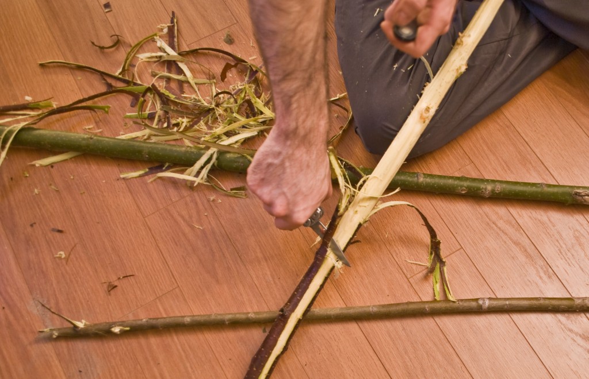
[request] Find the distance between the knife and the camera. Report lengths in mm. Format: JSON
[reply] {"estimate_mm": 770}
